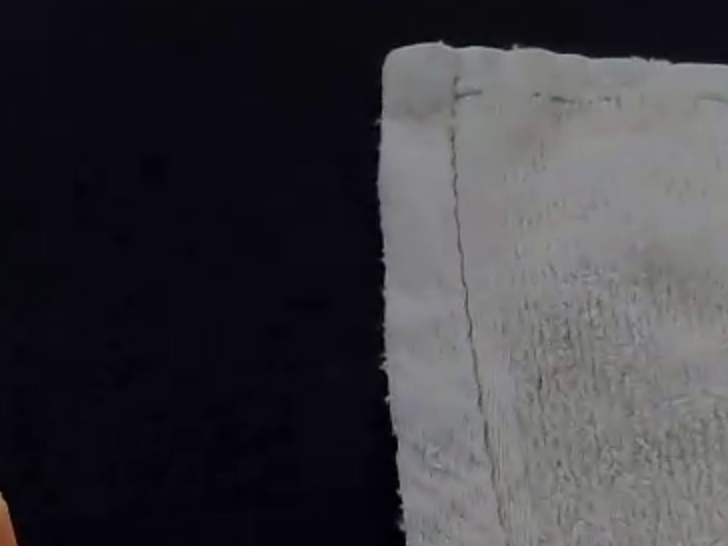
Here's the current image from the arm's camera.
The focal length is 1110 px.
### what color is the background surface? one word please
black

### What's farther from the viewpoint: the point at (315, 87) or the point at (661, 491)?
the point at (315, 87)

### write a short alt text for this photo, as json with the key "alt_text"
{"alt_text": "corner of a pale grey cloth with a stitched hem on a black surface"}

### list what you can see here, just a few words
a grey cloth, a dark surface, a bit of something orange at the edge

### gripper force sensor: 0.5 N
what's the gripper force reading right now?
it reads 0.5 N

